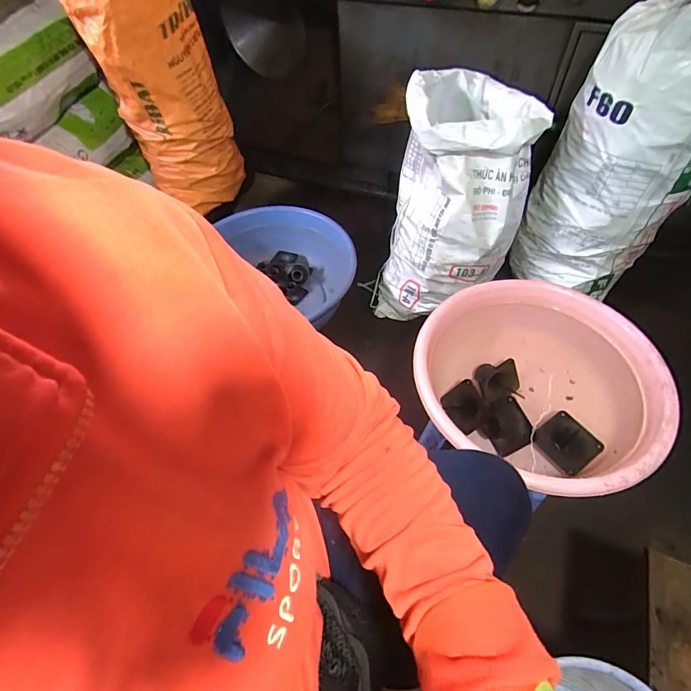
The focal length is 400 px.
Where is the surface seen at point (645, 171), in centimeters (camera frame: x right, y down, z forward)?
(78.2, -45.3, 105.2)

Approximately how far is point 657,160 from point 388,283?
80.0cm

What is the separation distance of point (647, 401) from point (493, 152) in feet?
2.28

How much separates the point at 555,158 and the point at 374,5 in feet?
2.78

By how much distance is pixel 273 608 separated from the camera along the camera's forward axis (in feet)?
0.64

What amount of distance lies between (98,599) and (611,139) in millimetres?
1361

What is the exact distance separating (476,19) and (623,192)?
0.82 metres

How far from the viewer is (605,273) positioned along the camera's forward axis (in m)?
1.31

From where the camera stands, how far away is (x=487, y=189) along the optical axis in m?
1.10

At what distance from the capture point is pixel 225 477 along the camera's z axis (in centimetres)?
17.5

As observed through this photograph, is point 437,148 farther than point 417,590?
Yes

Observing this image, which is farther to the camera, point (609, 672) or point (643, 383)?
point (643, 383)

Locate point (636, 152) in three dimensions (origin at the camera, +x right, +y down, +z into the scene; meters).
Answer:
(0.748, -0.496, 1.035)

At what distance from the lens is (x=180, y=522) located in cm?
15.9

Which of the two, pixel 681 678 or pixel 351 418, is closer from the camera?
pixel 351 418

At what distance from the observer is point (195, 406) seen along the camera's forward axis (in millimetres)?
166

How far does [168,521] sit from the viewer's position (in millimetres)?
155

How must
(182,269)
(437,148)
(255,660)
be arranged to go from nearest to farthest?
(182,269) → (255,660) → (437,148)

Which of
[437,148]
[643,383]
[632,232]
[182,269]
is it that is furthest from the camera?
[632,232]

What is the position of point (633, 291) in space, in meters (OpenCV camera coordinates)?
(1.229, -0.231, 1.722)

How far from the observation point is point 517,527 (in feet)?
1.63

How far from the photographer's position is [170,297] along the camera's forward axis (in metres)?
0.16

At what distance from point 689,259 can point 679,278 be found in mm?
78
